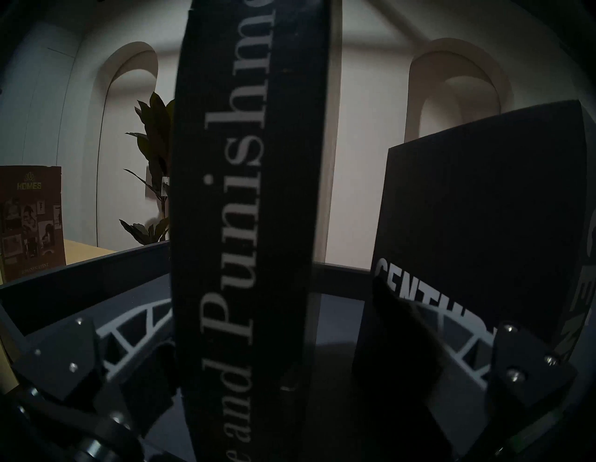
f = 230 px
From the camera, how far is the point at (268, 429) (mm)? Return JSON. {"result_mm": 65}
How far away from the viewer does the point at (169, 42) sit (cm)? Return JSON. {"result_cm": 143.1}
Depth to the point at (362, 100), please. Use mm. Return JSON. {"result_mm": 1322}
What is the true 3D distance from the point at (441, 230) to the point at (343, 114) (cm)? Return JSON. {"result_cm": 144.1}
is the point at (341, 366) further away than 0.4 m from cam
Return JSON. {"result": false}
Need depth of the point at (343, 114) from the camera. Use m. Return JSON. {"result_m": 1.351}
